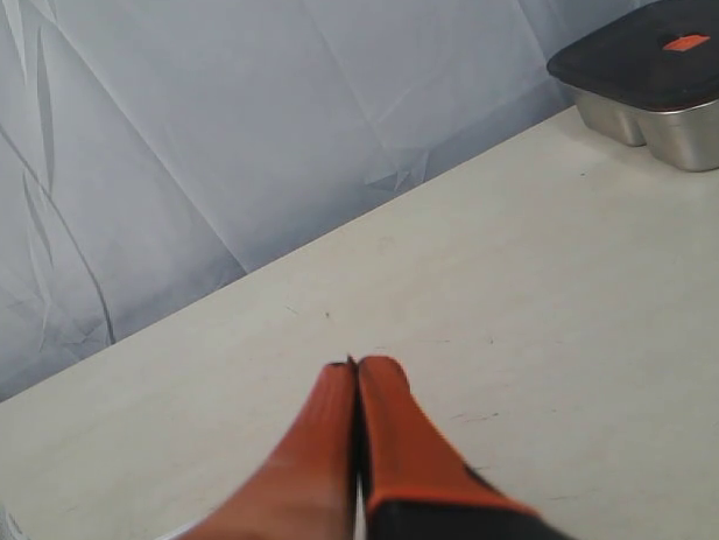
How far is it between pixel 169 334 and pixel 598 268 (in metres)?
0.483

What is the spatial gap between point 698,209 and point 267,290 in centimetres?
42.9

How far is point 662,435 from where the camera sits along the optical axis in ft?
1.017

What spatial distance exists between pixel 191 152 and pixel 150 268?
17.4cm

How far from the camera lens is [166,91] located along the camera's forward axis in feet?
2.157

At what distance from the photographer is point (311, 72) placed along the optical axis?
66.7 cm

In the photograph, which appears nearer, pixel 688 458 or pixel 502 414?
pixel 688 458

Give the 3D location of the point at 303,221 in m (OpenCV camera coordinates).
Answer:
(-0.074, -0.065, 0.758)

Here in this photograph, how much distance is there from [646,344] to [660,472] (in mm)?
89

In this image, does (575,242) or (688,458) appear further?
(575,242)

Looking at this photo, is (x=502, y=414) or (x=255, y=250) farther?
(x=255, y=250)

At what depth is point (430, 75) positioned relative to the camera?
0.685 m

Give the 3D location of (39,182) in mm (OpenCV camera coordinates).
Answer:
(-384, -105, 689)

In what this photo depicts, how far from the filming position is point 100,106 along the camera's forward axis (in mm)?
656

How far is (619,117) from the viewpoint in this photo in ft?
1.686

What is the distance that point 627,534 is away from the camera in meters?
0.280

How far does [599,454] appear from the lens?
0.318 meters

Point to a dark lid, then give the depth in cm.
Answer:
[654,81], 46.4 cm
